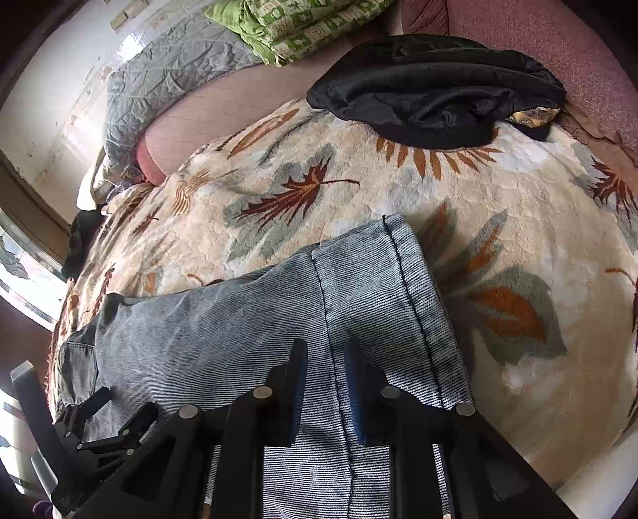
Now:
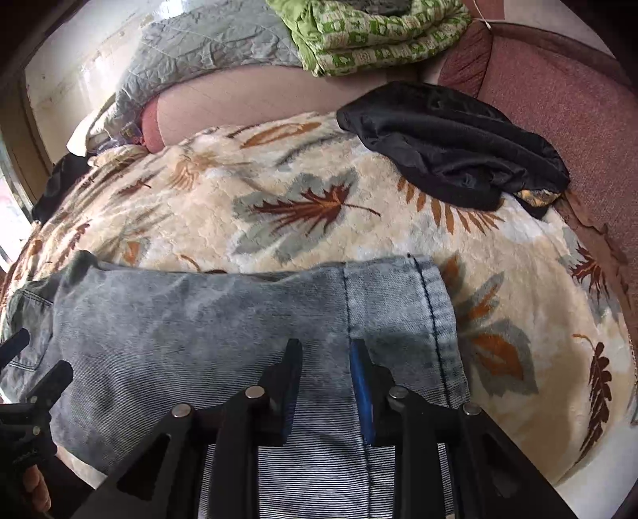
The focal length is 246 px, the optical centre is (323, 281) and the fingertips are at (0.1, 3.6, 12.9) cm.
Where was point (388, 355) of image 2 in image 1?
[367, 334]
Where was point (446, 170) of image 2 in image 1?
[421, 115]
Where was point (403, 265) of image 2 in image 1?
[372, 231]
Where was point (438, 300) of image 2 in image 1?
[410, 263]
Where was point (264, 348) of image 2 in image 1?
[248, 345]
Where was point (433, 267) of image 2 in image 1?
[403, 226]
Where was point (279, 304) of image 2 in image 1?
[261, 300]
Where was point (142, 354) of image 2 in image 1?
[164, 371]
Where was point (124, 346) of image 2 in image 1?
[151, 367]
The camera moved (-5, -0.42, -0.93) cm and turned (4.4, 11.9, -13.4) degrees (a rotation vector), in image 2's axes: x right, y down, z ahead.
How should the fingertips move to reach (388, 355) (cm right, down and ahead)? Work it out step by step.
Match in image 1: (367, 334)
Lens distortion: small
With the camera's turn undone = (367, 334) rotated by (-4.4, -11.9, 13.4) degrees = (300, 356)
Disparity in x = 300 − 388 = -88 px
Pixels from centre = 300 − 323 = -23 px
Depth = (focal length × move right − pixels from centre × move ahead) ÷ disparity = (246 × (-5) − (-23) × (-0.93)) ÷ (-88) = (-1230 − 21.39) ÷ (-88) = -1251.39 ÷ (-88) = 14.2 cm
Right of the camera ≈ 4.0 cm
Down from the camera ≈ 4.5 cm
Offset = (right, down, depth) − fingertips = (4.0, 4.5, 14.2) − (0.1, 3.6, 12.9) = (3.9, 0.9, 1.3) cm
Is that point where the fingertips would close? maybe
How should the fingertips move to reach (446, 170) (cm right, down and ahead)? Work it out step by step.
Match in image 1: (421, 115)
Lens distortion: too large to triangulate
Depth ≈ 24.1 cm
Right of the camera ≈ 14.4 cm
Down from the camera ≈ -13.0 cm
Offset = (right, down, depth) − fingertips = (14.4, -13.0, 24.1) − (0.1, 3.6, 12.9) = (14.3, -16.6, 11.2) cm
Is that point where the fingertips would close? no
